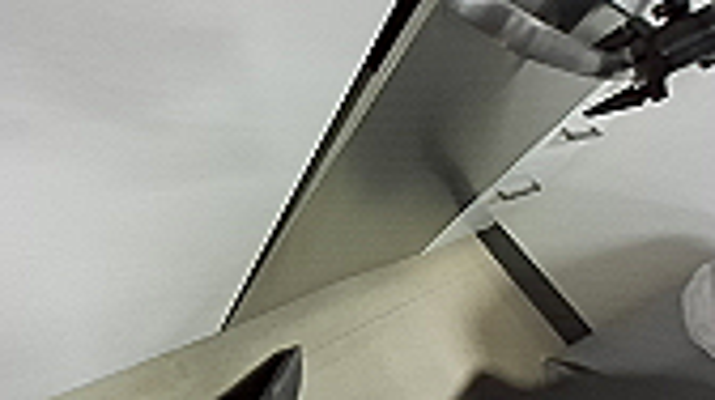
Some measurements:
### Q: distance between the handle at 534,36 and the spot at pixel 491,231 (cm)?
roughly 123.9 centimetres

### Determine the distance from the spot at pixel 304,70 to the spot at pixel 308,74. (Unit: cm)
roughly 0.7 centimetres

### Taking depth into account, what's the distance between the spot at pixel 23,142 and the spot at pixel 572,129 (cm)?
roughly 105.4 centimetres

